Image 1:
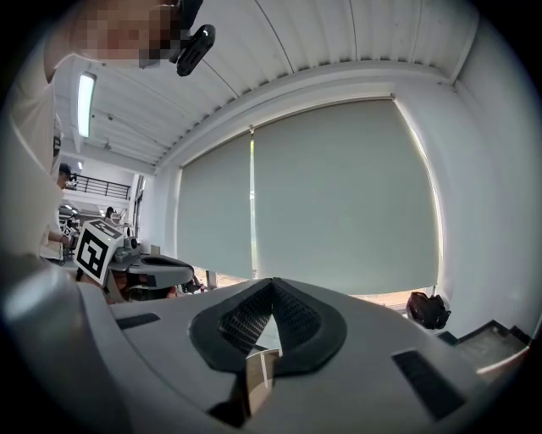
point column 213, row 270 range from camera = 5.1 feet
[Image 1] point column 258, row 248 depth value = 4.2 feet
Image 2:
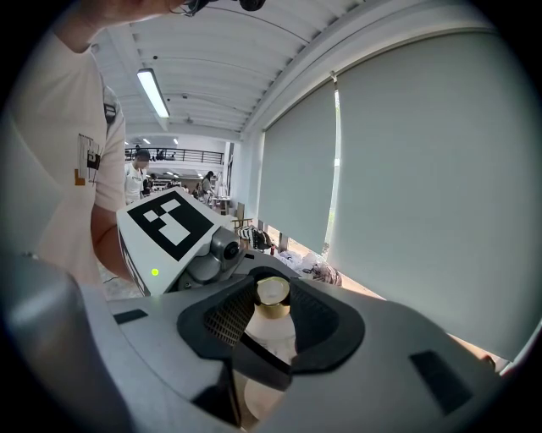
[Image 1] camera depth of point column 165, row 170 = 7.2 feet
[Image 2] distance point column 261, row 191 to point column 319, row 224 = 5.1 feet
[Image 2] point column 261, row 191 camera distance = 8.2 feet
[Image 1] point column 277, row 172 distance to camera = 4.2 feet
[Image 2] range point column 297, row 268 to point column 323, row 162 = 3.5 feet
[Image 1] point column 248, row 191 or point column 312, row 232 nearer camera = point column 312, row 232
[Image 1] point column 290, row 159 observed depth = 4.1 feet
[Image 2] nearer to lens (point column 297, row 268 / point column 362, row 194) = point column 362, row 194
